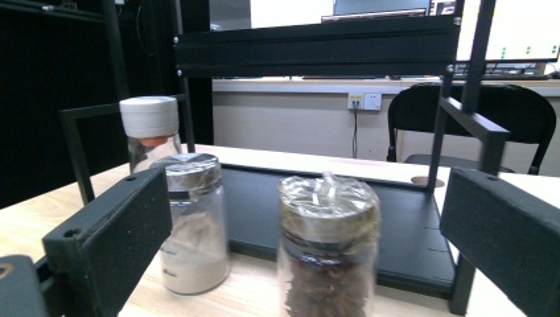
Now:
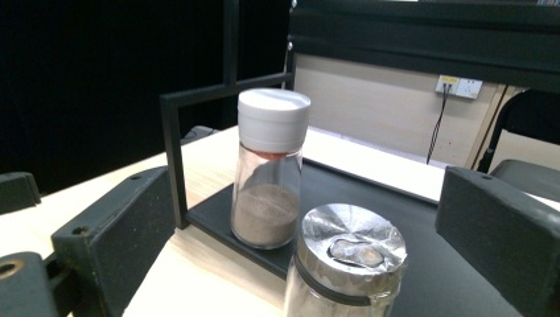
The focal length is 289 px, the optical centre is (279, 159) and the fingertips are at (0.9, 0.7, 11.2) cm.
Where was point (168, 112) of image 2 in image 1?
[67, 124]
